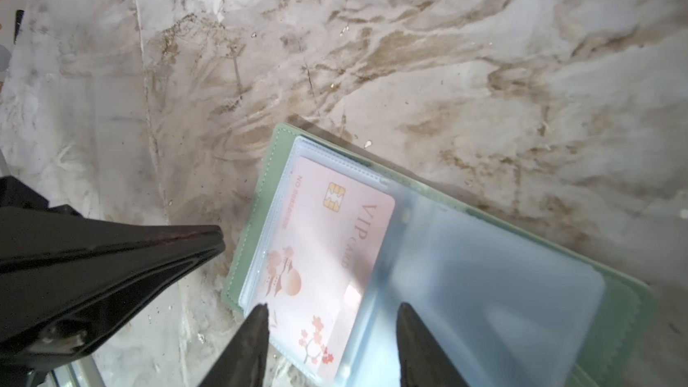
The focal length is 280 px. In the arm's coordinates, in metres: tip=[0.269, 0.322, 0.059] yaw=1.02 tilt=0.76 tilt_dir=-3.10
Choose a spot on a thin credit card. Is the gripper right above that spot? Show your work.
Thin credit card: pixel (334, 218)
Spot straight below the gripper: (362, 293)
Gap right in the image ≈ -0.013 m
Gap up in the image ≈ 0.029 m
Image right, in the arm's axes = (cos(yaw), sin(yaw)) = (cos(1.02), sin(1.02)) = (0.523, 0.852)
Image up, in the arm's axes = (-sin(yaw), cos(yaw)) = (-0.852, 0.523)
Move = gap right · image right + gap up · image up = -0.013 · (0.523, 0.852) + 0.029 · (-0.852, 0.523) = (-0.032, 0.004) m
New position = tip + move = (0.269, 0.322) + (-0.032, 0.004) = (0.237, 0.326) m
Length of the move = √((-0.032)² + 0.004²) = 0.032 m
Lined up (within 0.02 m)? 0.032 ≥ 0.02, so no
